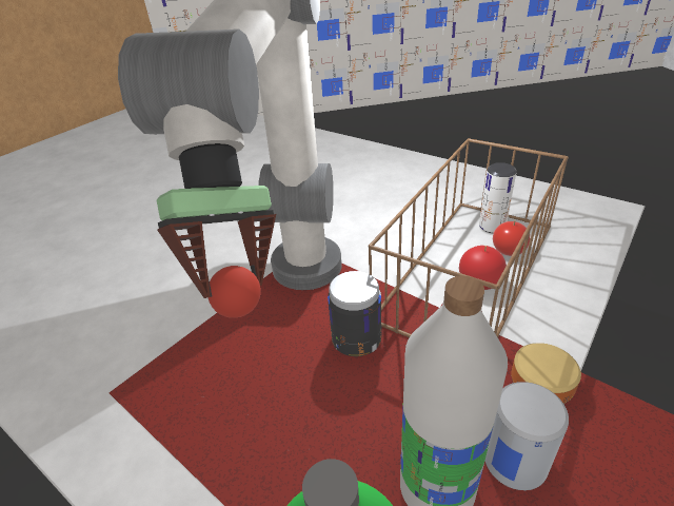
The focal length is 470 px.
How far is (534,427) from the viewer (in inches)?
19.19

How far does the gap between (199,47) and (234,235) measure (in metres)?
0.588

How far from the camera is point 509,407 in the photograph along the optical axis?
50.8cm

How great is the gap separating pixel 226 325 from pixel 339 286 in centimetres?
23.0

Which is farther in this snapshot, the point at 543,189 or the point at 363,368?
the point at 543,189

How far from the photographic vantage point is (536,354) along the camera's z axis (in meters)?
0.655

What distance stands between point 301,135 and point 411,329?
34.8cm

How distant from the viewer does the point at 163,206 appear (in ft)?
1.470

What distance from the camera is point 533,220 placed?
0.699m

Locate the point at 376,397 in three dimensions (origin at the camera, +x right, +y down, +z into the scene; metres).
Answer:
(0.055, 0.202, 0.656)

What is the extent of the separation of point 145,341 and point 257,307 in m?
0.188

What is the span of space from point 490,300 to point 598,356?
953 mm

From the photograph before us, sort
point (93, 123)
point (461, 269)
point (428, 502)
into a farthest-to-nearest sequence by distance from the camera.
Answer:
point (93, 123) → point (461, 269) → point (428, 502)

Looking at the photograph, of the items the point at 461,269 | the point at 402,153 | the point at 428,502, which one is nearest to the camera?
the point at 428,502

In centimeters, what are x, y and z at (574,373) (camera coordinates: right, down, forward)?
(31.7, 16.1, 62.6)

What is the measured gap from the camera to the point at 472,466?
454mm

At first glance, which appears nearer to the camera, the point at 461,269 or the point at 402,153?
the point at 461,269

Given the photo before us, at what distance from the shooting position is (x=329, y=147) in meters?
1.319

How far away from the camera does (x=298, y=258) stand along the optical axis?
0.833 metres

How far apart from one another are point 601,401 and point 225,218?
1.790 ft

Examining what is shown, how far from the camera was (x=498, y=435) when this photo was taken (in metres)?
0.516

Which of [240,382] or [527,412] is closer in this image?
[527,412]

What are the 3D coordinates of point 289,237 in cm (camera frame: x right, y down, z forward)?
(-8.3, -2.6, 81.0)
